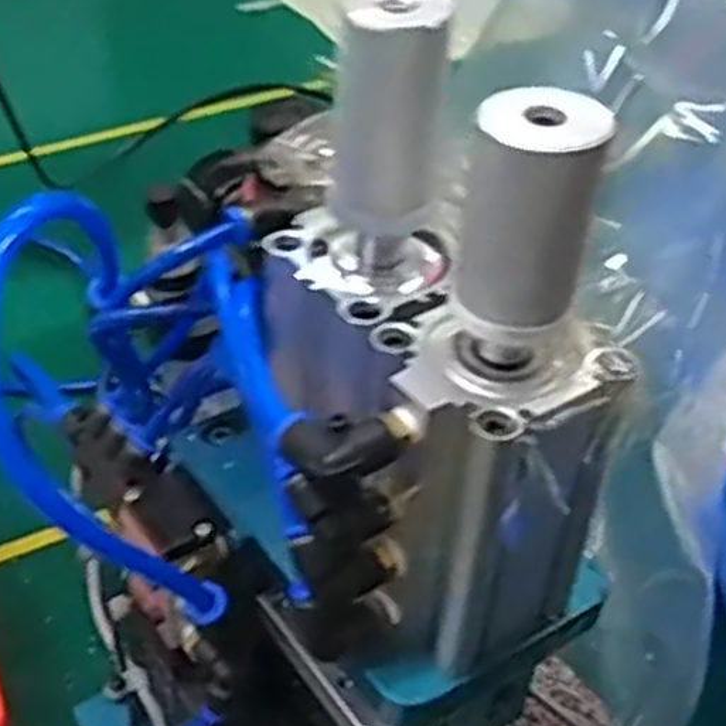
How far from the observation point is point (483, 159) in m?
0.232

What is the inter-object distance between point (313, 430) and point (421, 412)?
0.028 m

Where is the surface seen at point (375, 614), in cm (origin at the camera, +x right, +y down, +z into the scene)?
(0.3, 7.6, 31.3)

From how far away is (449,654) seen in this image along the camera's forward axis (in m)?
0.312

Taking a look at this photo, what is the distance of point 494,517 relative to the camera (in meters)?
0.273

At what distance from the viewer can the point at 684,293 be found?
0.392 meters

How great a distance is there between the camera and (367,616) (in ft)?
1.019

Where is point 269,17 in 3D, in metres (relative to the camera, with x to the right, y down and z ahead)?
(-0.101, -0.363, 1.112)

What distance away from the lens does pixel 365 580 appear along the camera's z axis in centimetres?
29.5

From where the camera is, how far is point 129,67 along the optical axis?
1.167 meters

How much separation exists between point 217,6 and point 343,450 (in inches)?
38.06

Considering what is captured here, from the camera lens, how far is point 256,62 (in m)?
1.111

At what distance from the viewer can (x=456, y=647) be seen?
311 millimetres

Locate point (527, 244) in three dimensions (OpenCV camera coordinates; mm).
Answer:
(37, -27, 244)

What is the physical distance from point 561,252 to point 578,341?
0.131ft
